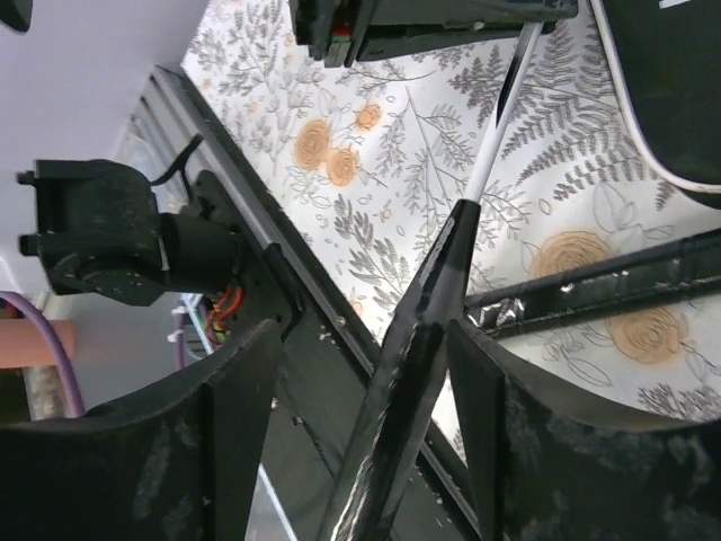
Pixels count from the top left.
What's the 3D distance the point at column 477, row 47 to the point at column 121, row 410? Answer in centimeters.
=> 26.5 centimeters
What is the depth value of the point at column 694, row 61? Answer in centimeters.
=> 17.5 centimeters
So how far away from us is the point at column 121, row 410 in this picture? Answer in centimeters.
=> 7.5 centimeters
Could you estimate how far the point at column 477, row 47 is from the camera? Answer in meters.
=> 0.259 meters
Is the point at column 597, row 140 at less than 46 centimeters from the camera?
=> yes
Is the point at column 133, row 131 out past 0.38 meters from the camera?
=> yes
